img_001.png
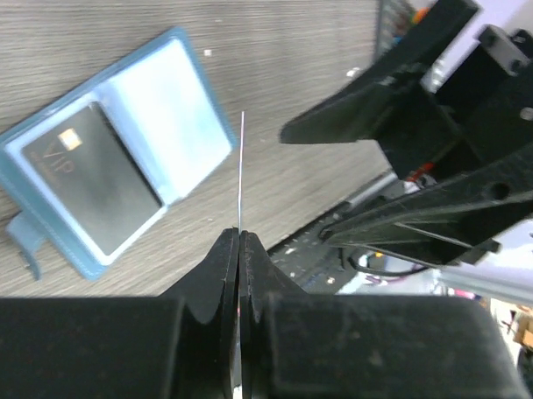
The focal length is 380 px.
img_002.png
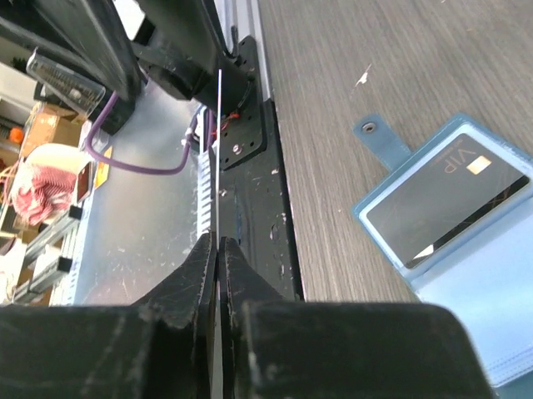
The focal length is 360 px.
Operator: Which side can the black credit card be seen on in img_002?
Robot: Right
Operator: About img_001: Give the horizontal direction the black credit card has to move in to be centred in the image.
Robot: Right
